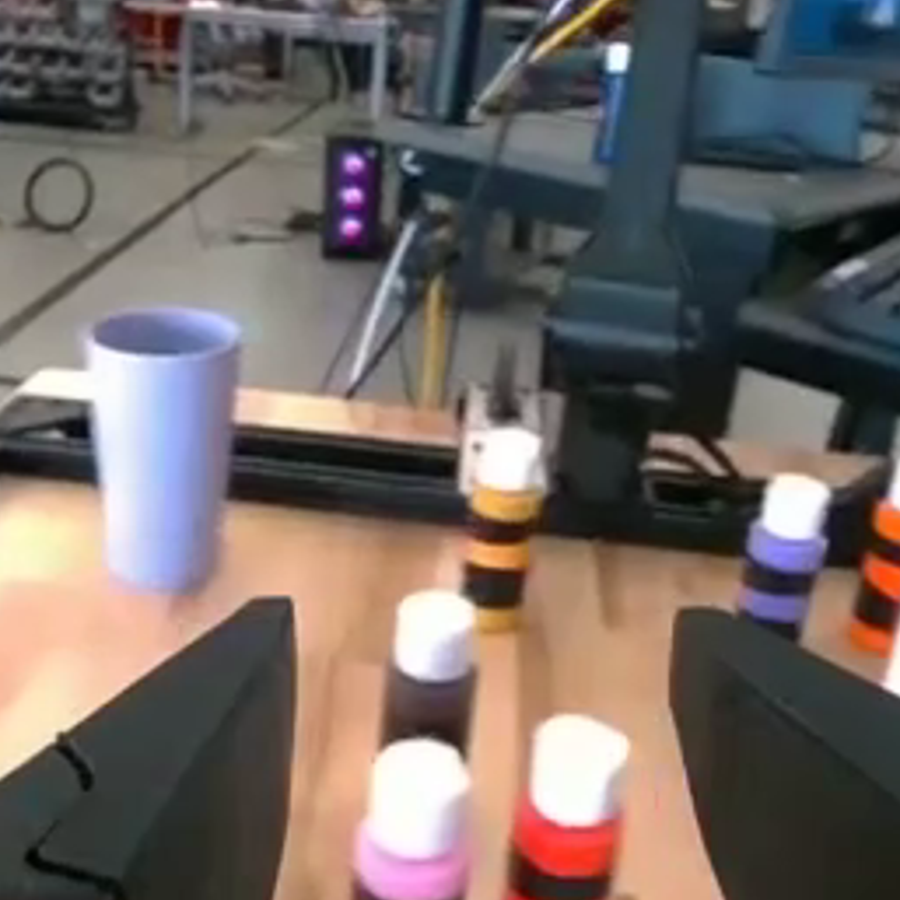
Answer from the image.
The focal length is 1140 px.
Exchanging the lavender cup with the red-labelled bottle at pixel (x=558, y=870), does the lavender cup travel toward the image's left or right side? right
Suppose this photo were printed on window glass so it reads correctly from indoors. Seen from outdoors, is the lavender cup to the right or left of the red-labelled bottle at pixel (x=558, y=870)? right
